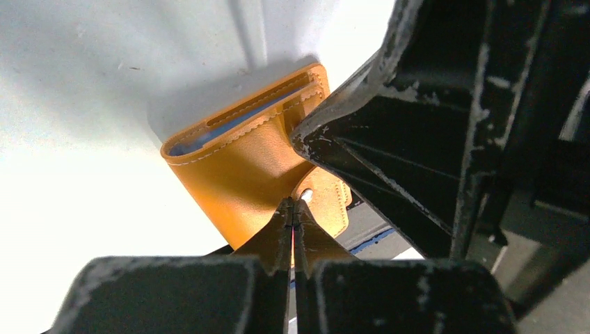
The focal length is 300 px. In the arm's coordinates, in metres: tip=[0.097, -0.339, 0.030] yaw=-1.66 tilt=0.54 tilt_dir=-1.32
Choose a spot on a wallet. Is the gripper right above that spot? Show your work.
Wallet: pixel (238, 167)
Going straight down, the gripper lands at: (273, 179)
Gap right in the image ≈ -0.023 m
Gap up in the image ≈ 0.031 m
Image right, in the arm's axes = (cos(yaw), sin(yaw)) = (cos(-1.66), sin(-1.66)) = (-0.089, -0.996)
Image up, in the arm's axes = (-sin(yaw), cos(yaw)) = (0.996, -0.089)
Move = gap right × image right + gap up × image up = -0.023 × (-0.089, -0.996) + 0.031 × (0.996, -0.089) = (0.033, 0.020) m
Target = tip + move = (0.097, -0.339) + (0.033, 0.020) = (0.130, -0.319) m
Length of the move = √(0.033² + 0.020²) = 0.039 m
Lined up (within 0.02 m)? 0.039 ≥ 0.02, so no
